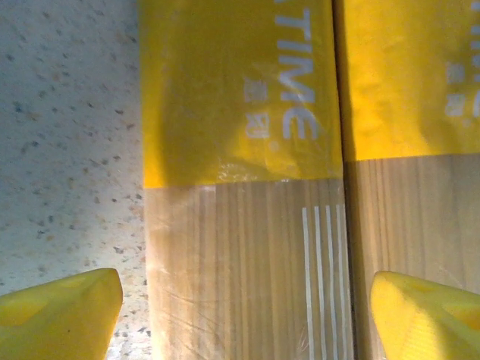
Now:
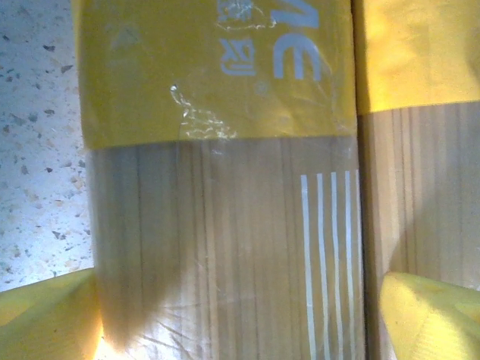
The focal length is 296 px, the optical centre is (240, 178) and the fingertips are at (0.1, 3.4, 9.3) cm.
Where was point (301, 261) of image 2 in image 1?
[303, 271]
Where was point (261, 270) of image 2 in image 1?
[274, 276]
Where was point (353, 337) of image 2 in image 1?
[343, 333]
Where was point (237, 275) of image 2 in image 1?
[256, 279]
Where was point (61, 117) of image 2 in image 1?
[125, 161]
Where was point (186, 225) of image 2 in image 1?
[218, 242]
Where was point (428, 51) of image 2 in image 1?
[391, 120]
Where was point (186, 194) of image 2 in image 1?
[219, 220]
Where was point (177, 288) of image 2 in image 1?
[212, 287]
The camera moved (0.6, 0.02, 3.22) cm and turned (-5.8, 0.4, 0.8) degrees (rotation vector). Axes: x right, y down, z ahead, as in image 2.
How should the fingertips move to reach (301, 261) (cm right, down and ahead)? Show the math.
Match in image 1: (303, 271)
Lens distortion: small
With the camera's turn undone = (303, 271) rotated by (5.8, -0.4, -0.8) degrees = (300, 238)
Shift in y = 238 − 261 = -23 px
Pixels from centre = 238 − 178 = 60 px
Depth = (focal length × move down − pixels from centre × move ahead) ÷ shift = (296 × 0.02 − 60 × 3.22) ÷ (-23) = (5.92 − 193.2) ÷ (-23) = -187.28 ÷ (-23) = 8.1 cm
Right of the camera = (x − centre x) × depth ÷ focal length = (301 − 240) × 8.1 ÷ 296 = 1.7 cm
Down from the camera = (y − centre y) × depth ÷ focal length = (261 − 178) × 8.1 ÷ 296 = 2.3 cm
Offset = (right, down, depth) − fingertips = (1.7, 2.3, 8.1) − (0.1, 3.4, 9.3) = (1.6, -1.1, -1.2) cm
Between the fingers? maybe
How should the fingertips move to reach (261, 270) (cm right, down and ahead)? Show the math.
Match in image 1: (274, 276)
Lens distortion: small
With the camera's turn undone = (274, 276) rotated by (5.8, -0.4, -0.8) degrees = (272, 243)
Shift in y = 243 − 270 = -27 px
Pixels from centre = 243 − 178 = 65 px
Depth = (focal length × move down − pixels from centre × move ahead) ÷ shift = (296 × 0.02 − 65 × 3.22) ÷ (-27) = (5.92 − 209.3) ÷ (-27) = -203.38 ÷ (-27) = 7.5 cm
Right of the camera = (x − centre x) × depth ÷ focal length = (261 − 240) × 7.5 ÷ 296 = 0.5 cm
Down from the camera = (y − centre y) × depth ÷ focal length = (270 − 178) × 7.5 ÷ 296 = 2.3 cm
Offset = (right, down, depth) − fingertips = (0.5, 2.3, 7.5) − (0.1, 3.4, 9.3) = (0.4, -1.1, -1.8) cm
Between the fingers? maybe
